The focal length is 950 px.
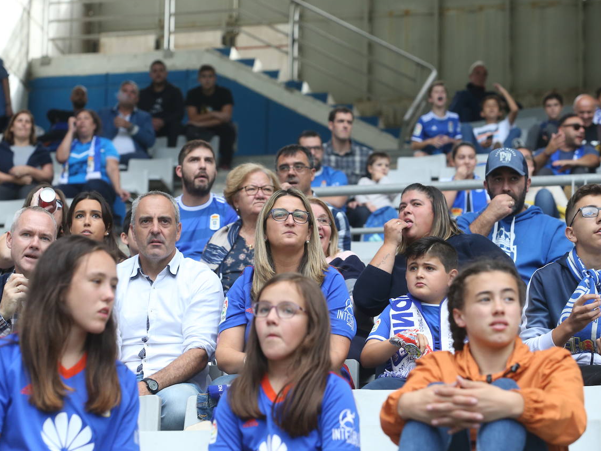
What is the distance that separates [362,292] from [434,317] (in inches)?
15.8

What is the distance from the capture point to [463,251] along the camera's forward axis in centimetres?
395

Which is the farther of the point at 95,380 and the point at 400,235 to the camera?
the point at 400,235

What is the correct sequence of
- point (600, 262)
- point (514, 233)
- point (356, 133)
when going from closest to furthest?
1. point (600, 262)
2. point (514, 233)
3. point (356, 133)

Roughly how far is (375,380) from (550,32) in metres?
9.14

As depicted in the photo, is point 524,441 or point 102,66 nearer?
point 524,441

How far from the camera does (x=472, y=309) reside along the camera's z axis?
8.37 feet

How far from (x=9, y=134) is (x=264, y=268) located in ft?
15.9

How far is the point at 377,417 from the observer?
3.05 metres

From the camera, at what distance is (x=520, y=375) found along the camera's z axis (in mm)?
2523

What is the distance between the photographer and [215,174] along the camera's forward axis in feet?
17.3

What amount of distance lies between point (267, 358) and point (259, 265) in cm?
86

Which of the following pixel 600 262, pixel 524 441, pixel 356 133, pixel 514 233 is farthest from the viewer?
pixel 356 133

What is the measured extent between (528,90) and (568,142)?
4544 millimetres

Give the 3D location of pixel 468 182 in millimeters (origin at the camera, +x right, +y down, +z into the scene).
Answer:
(987, -251, 5597)

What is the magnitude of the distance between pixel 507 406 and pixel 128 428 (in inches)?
37.8

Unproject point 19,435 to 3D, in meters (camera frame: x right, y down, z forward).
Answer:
(-0.69, 0.52, 2.32)

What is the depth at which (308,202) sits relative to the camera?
3603 mm

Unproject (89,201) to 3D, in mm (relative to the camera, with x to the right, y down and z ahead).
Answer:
(-984, -113, 4411)

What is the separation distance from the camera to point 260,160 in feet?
32.7

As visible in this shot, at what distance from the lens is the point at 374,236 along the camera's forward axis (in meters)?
6.44

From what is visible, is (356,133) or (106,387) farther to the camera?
(356,133)

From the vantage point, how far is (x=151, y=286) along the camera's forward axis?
12.3 feet
